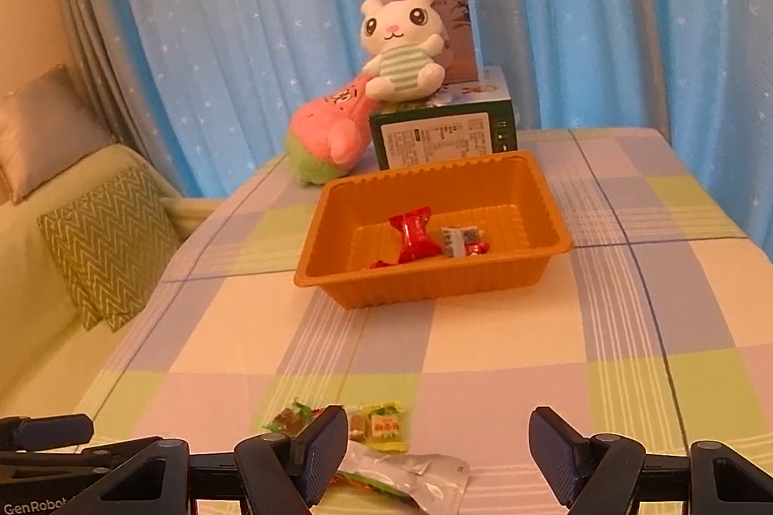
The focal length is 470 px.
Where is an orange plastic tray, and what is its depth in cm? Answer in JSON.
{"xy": [500, 195], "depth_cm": 59.2}
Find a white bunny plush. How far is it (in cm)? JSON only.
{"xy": [403, 35], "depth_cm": 58.0}
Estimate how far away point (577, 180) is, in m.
0.65
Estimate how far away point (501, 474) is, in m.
0.33
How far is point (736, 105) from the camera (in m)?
0.73
